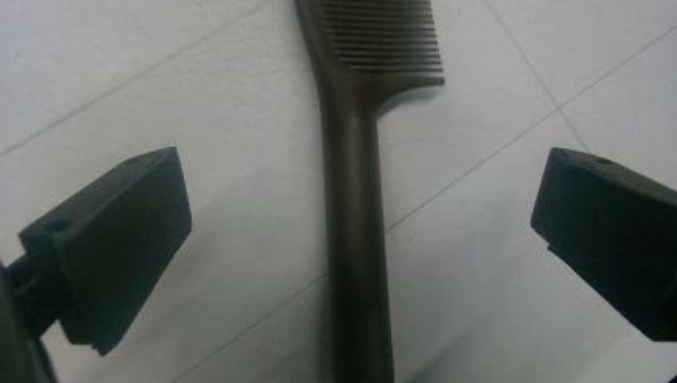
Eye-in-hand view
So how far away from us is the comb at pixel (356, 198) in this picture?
9.2cm

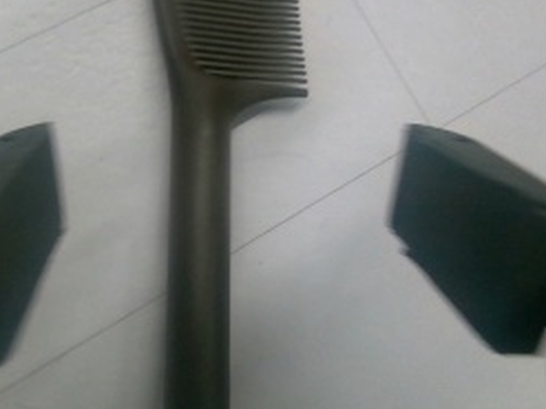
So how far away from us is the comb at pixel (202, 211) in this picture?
14.1cm

